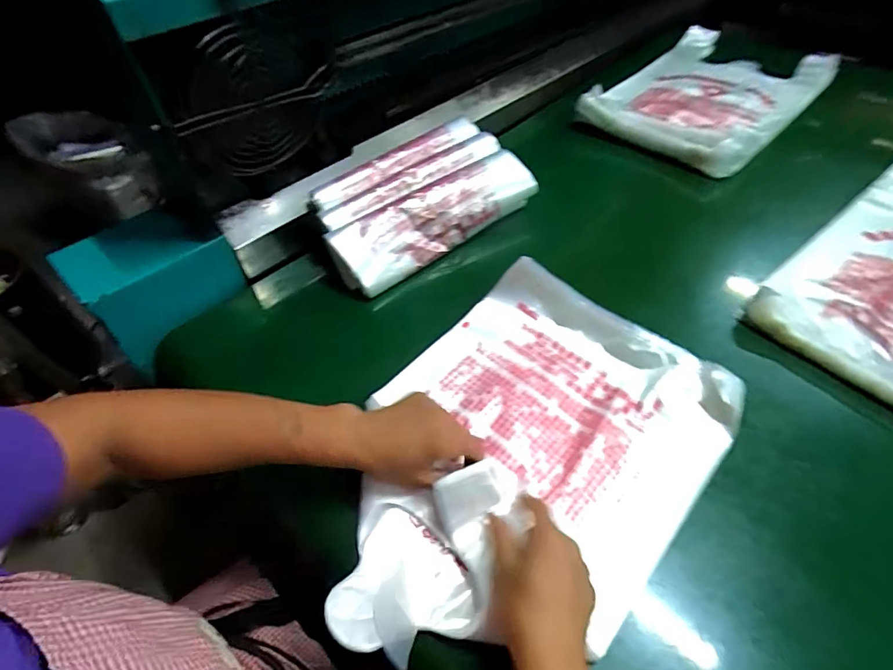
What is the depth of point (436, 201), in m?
0.64
